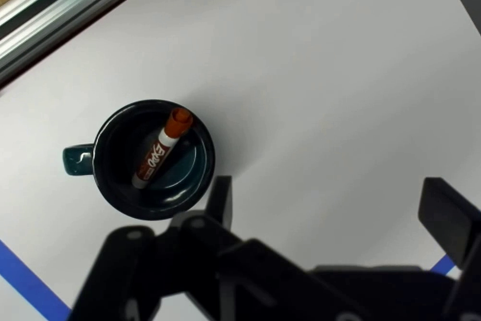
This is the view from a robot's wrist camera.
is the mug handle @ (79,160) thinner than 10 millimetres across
no

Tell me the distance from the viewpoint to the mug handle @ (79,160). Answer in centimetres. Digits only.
30.4

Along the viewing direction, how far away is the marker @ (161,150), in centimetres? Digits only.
31.7

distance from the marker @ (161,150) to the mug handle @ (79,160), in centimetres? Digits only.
6.9

